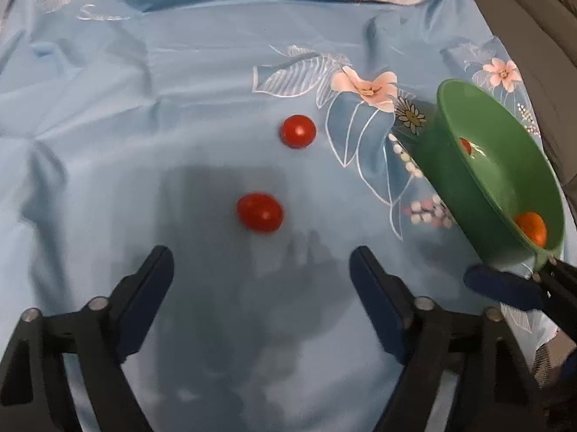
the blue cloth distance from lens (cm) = 18.2
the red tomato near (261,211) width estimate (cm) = 3.0
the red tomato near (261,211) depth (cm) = 16.2
